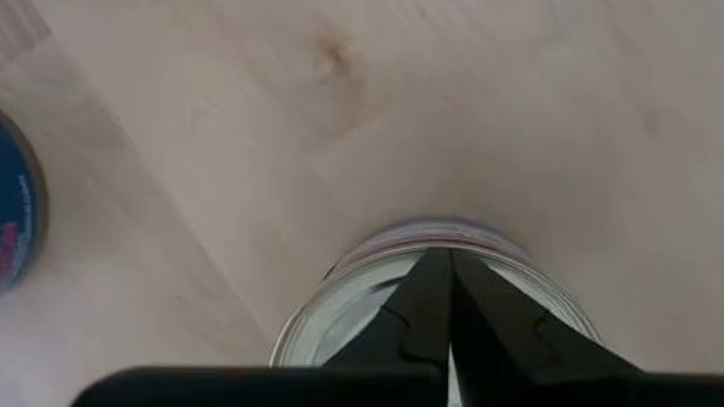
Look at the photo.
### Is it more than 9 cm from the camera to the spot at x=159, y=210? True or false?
true

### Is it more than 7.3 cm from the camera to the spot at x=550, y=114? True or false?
true

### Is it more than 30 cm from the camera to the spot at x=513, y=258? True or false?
false

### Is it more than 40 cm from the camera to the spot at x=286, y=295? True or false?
false

